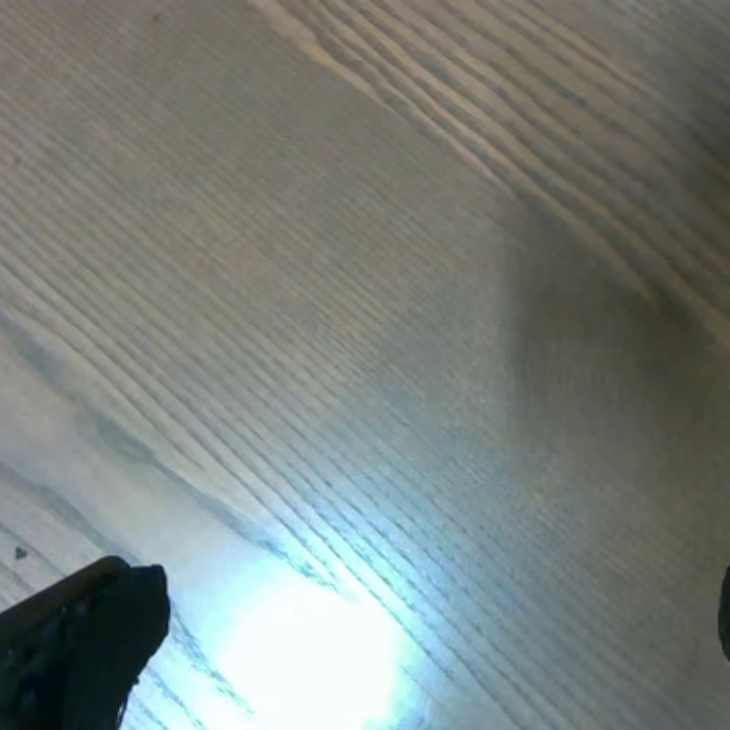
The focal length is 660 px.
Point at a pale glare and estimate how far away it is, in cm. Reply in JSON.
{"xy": [309, 645], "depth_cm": 28.3}
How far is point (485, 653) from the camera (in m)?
0.28
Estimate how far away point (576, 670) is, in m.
0.27
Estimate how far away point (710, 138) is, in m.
0.29
